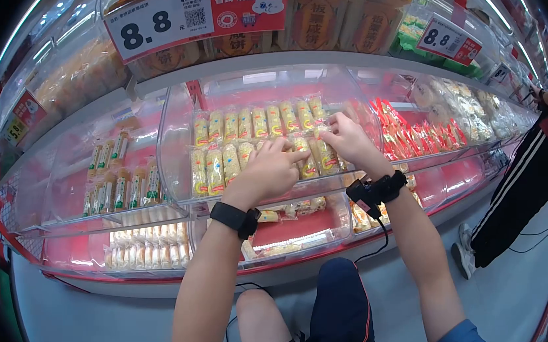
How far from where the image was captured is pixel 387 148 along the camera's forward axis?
0.328 meters

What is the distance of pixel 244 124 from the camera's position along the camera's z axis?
1.371 ft

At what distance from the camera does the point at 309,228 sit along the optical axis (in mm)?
548

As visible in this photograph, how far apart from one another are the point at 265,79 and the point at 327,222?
0.763m

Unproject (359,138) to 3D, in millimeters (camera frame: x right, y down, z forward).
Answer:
(129, -51, 285)

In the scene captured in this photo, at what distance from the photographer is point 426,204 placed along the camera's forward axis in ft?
1.751

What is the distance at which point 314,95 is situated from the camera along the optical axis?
46.8 centimetres

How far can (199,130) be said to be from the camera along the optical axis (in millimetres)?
414

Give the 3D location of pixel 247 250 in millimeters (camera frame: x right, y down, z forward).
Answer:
(-63, 188, 451)

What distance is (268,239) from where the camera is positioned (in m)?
0.517

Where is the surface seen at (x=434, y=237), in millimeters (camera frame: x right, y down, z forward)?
(236, 97, 216)

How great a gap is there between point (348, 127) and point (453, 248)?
103.0cm

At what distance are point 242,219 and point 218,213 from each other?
0.103ft

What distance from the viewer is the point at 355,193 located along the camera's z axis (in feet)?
0.992

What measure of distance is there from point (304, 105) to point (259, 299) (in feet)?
1.477

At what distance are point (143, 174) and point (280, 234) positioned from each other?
374 millimetres

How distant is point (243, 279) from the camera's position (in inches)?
22.41
